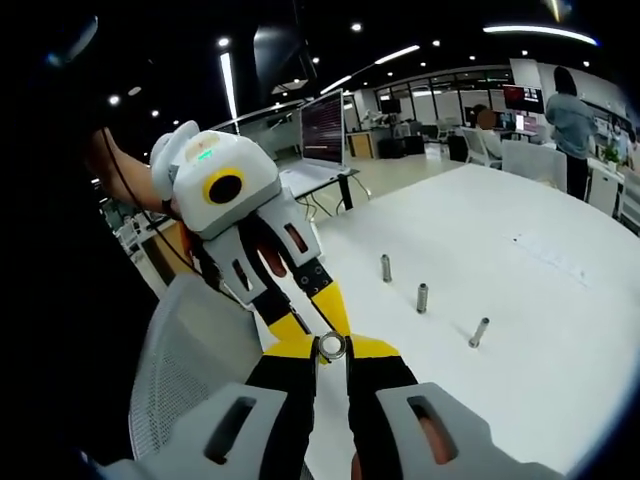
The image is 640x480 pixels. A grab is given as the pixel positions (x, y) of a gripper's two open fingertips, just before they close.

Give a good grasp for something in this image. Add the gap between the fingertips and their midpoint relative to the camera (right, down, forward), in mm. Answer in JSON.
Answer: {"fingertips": [[461, 332], [495, 337]], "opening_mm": 54, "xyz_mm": [202, 122, 212]}

